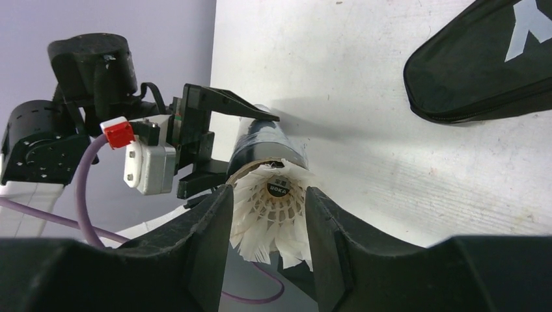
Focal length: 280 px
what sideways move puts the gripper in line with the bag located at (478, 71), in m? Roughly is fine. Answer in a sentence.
Compared with the fingertips, the bag located at (478, 71) sits off to the side by 0.22 m to the right.
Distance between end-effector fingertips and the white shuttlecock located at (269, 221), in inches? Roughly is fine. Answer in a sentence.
From the fingertips, the distance to the white shuttlecock located at (269, 221) comes to 2 in.
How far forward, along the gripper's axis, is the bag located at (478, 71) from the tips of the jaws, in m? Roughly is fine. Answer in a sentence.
The bag located at (478, 71) lies ahead of the gripper tips, along the gripper axis, by 0.18 m.
